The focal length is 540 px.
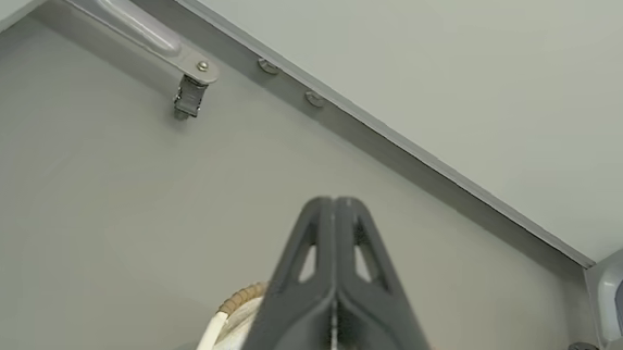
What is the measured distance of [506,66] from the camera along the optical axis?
2.351 ft

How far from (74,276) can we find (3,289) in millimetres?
63

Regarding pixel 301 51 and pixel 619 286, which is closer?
pixel 301 51

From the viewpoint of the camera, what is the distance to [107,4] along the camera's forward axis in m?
0.633

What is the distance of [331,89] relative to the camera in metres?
0.801

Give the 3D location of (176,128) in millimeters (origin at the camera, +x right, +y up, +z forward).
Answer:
(-176, 61, 704)

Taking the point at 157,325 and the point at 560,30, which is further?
the point at 560,30

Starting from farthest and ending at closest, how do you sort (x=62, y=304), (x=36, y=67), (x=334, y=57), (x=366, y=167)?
1. (x=366, y=167)
2. (x=334, y=57)
3. (x=36, y=67)
4. (x=62, y=304)

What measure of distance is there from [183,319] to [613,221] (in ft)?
2.264

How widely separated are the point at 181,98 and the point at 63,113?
0.138m

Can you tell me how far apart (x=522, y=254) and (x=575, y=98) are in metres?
0.328

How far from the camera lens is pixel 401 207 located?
2.777 ft

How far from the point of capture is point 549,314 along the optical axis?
875 millimetres

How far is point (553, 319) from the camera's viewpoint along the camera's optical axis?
0.878 meters

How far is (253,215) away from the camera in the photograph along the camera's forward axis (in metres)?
0.684

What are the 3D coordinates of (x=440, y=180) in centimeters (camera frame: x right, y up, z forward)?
(23.2, -1.0, 94.6)

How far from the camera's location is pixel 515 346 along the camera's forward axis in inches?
31.11

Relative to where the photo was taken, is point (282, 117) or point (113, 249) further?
point (282, 117)

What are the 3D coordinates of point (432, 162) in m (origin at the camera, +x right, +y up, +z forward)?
(0.194, 0.020, 0.846)

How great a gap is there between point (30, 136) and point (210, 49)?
0.321 m

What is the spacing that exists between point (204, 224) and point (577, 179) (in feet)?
1.859

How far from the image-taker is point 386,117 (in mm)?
810

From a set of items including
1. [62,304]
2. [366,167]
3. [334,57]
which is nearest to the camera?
[62,304]
